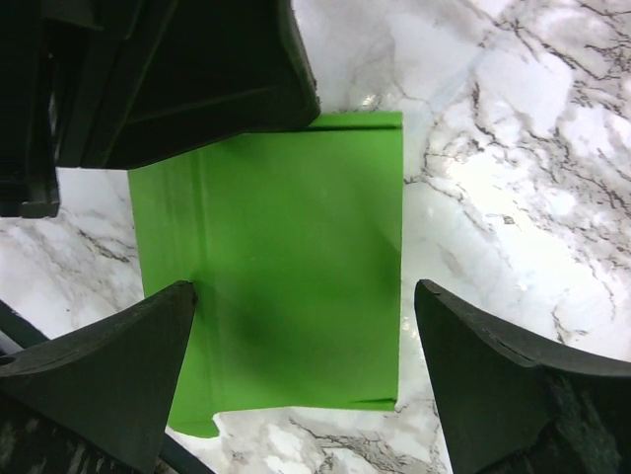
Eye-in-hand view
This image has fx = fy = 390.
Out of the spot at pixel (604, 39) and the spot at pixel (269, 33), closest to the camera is the spot at pixel (269, 33).
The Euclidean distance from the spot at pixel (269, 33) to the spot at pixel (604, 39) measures 15.2 cm.
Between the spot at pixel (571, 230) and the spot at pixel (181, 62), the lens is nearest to the spot at pixel (181, 62).
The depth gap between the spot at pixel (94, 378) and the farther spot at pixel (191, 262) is 6.7 cm.
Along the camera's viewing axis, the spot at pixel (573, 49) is 15.8 cm out.
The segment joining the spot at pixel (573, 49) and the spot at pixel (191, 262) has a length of 17.8 cm.
